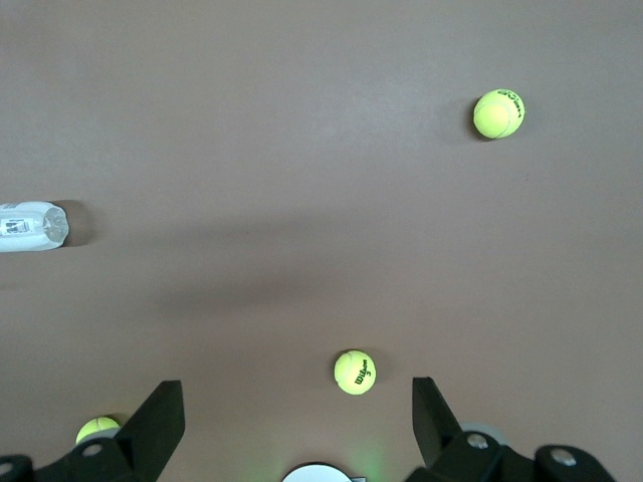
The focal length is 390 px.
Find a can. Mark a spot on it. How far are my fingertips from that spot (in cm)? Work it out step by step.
Where the fingertips would meet: pixel (298, 384), depth ~ 16.4 cm
Can: pixel (30, 227), depth ~ 55.4 cm
Ahead = object depth - fingertip depth = 55.4 - 16.4 = 39.0 cm
Right of the fingertips ~ -41.2 cm
Down from the fingertips ~ -8.2 cm
Distance = sqrt(ahead**2 + right**2 + down**2) = sqrt(39.0**2 + (-41.2)**2 + (-8.2)**2) = 57.3 cm
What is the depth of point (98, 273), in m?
0.644
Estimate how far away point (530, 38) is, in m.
0.559
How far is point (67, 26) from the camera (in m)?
0.562
